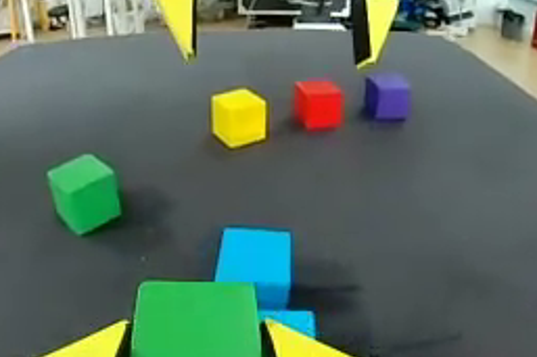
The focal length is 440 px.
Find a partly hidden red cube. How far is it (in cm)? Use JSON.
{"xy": [316, 97], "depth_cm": 32.9}
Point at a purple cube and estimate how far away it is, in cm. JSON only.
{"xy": [387, 88], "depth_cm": 33.8}
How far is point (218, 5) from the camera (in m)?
3.998
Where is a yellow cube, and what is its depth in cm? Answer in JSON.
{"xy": [237, 109], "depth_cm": 31.0}
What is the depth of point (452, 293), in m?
0.186
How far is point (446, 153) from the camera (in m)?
0.300
